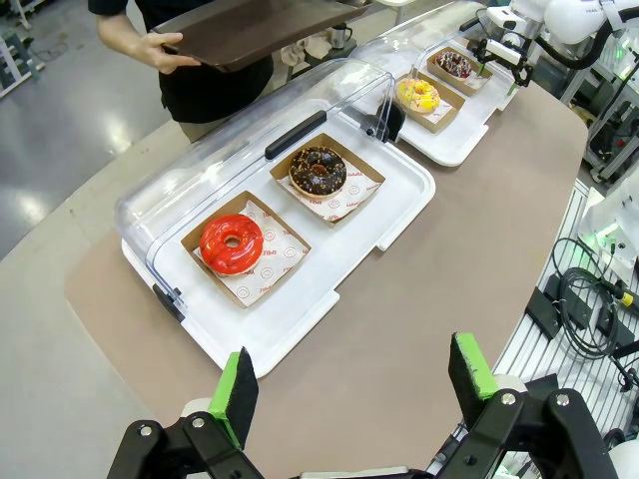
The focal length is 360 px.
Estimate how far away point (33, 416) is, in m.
1.058
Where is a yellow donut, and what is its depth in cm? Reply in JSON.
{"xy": [415, 94], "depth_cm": 68.9}
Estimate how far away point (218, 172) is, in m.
0.371
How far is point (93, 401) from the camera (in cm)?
115.0
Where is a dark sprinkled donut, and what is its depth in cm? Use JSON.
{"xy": [453, 62], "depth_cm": 76.3}
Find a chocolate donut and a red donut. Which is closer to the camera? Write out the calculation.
Chocolate donut: pixel (318, 170), depth ≈ 57.0 cm
Red donut: pixel (225, 258), depth ≈ 48.1 cm
Comparison: 48.1 < 57.0
Answer: red donut
